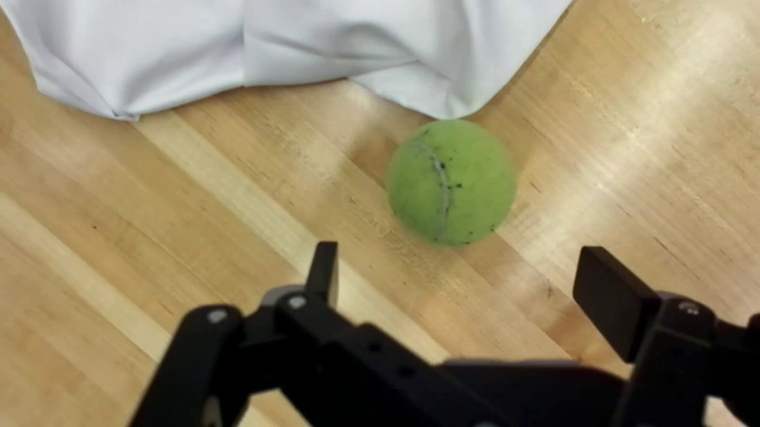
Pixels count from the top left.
open gripper how much for the green tennis ball? No need to be exact. ~0.06 meters.
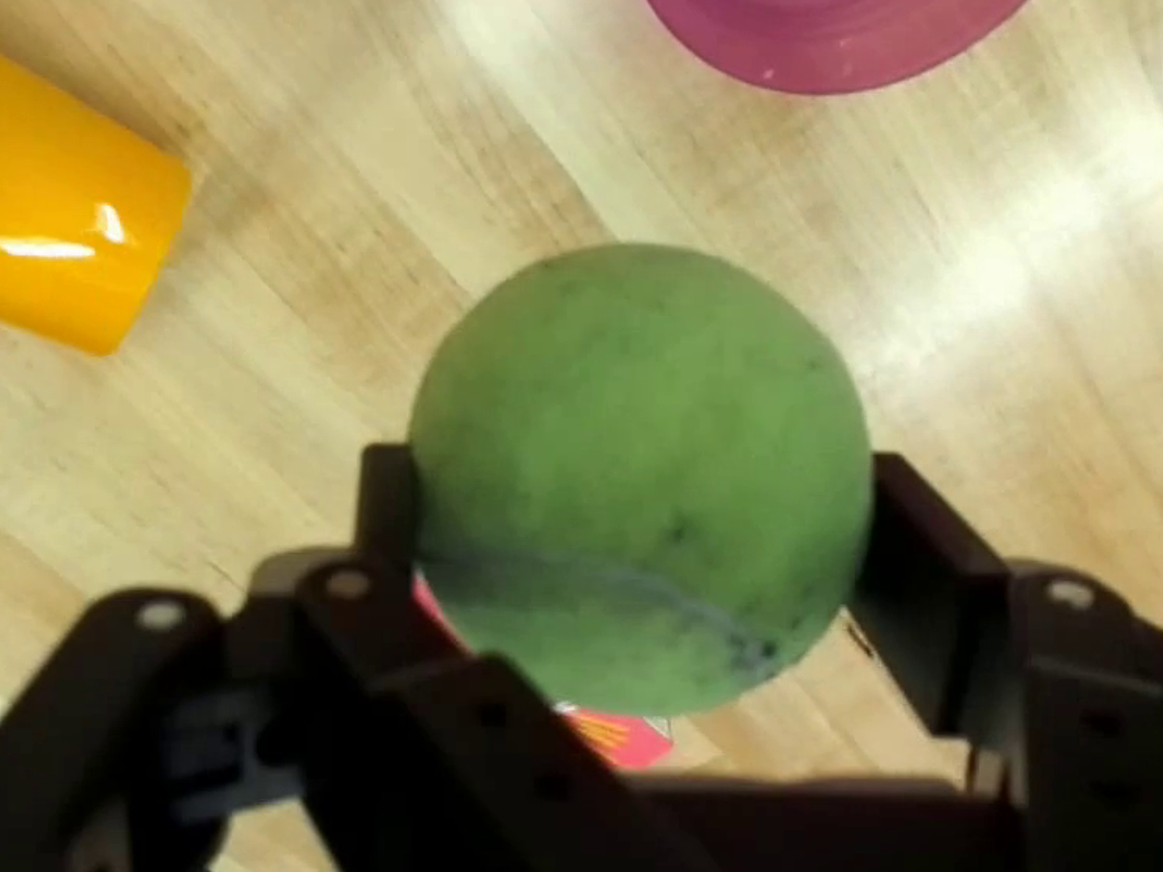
open gripper how much for the green ball? No need to be exact. ~0.06 meters.
